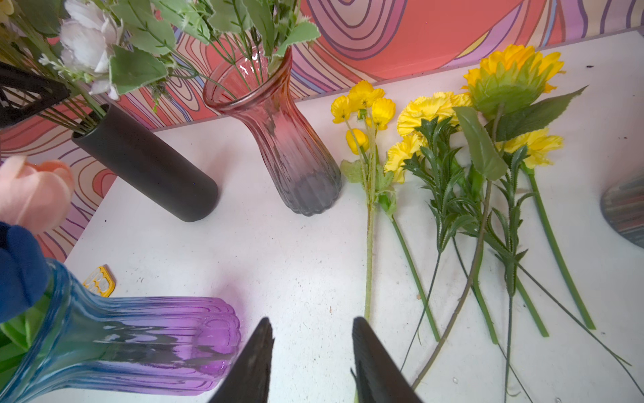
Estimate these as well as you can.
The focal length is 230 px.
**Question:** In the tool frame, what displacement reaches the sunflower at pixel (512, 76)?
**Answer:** right by 219 millimetres, up by 91 millimetres, forward by 217 millimetres

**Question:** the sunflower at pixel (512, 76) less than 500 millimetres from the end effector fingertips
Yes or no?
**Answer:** yes

